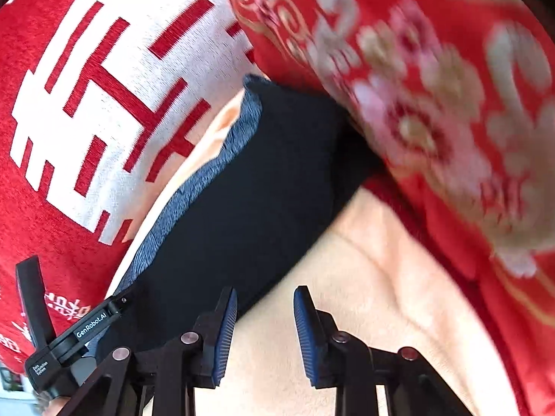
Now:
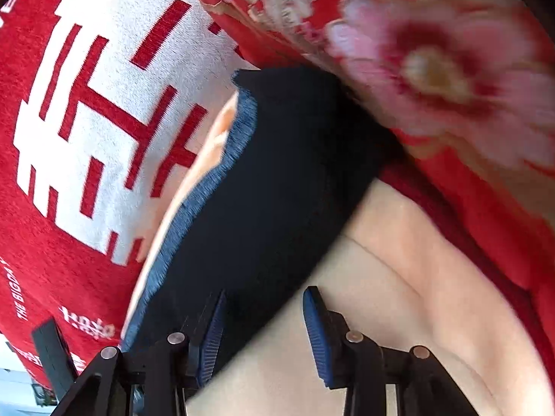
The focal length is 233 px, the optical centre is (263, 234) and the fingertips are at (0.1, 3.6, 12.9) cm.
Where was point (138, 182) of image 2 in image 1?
[138, 165]
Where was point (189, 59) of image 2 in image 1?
[203, 56]
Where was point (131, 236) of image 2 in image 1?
[122, 217]
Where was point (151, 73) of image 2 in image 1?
[166, 64]
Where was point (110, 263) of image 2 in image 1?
[97, 242]
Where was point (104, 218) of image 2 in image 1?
[97, 197]
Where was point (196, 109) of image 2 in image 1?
[201, 103]
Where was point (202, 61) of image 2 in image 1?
[215, 60]
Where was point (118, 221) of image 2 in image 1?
[111, 201]
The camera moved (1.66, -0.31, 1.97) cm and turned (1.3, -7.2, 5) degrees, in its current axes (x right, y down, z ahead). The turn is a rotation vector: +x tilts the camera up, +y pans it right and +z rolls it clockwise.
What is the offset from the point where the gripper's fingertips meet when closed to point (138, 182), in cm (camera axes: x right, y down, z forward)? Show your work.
In image 1: (138, 165)
Lens distortion: too large to triangulate
Estimated depth: about 21.2 cm
Right of the camera: about -13.0 cm
Down from the camera: about -5.4 cm
Offset = (right, down, depth) - fingertips = (-13.0, -5.4, 21.2) - (0.1, 3.6, 12.9) = (-13.1, -9.0, 8.3) cm
If I closed now, would that point be between the fingertips? no
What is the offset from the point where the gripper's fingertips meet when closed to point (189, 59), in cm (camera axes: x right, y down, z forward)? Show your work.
In image 1: (203, 56)
Lens distortion: large, but it mostly cancels out here
Corrected for the turn = (203, 56) rotated by (-1.3, 7.2, -5) degrees = (220, 73)
Shift in x = 220 - 189 = 31 px
Pixels from centre = 220 - 263 = -43 px
Depth = (focal length * move right - pixels from centre * move ahead) / shift = (233 * 1.66 - (-43) * 1.97) / 31 = (386.78 - (-84.71)) / 31 = 471.49 / 31 = 15.2 cm
Right of the camera: about -6.5 cm
Down from the camera: about -15.2 cm
Offset = (right, down, depth) - fingertips = (-6.5, -15.2, 15.2) - (0.1, 3.6, 12.9) = (-6.6, -18.8, 2.3) cm
If I closed now, would that point be between the fingertips? no
